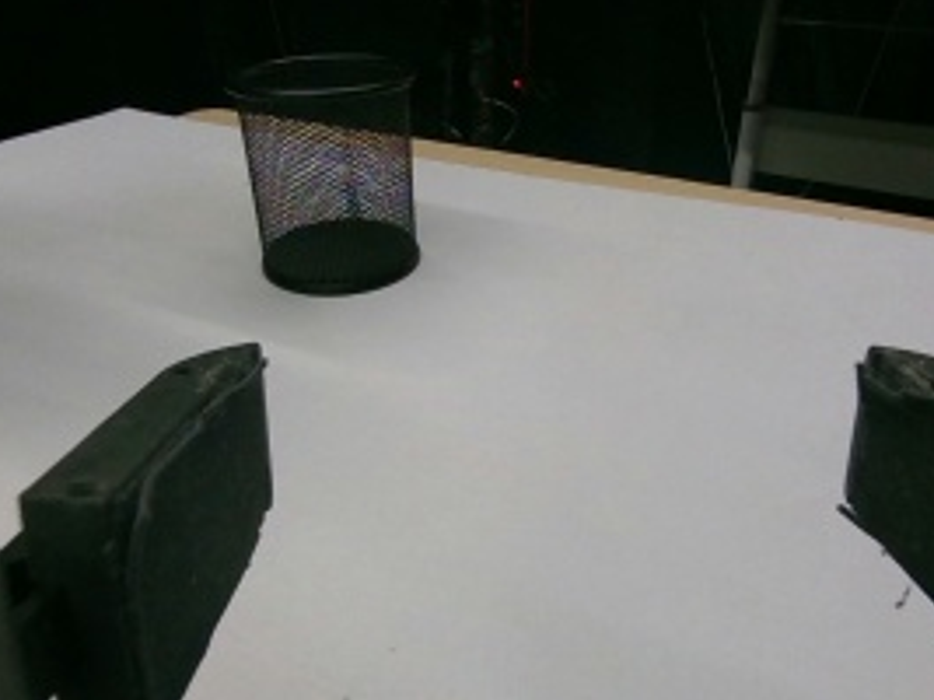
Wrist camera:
Find the cup. Give the pixel, then the depth in inches. Return JSON. Answer: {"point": [330, 173], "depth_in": 13.6}
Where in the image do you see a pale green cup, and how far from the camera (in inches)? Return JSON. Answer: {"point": null, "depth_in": null}
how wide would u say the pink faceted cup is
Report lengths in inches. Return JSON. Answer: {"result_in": null}
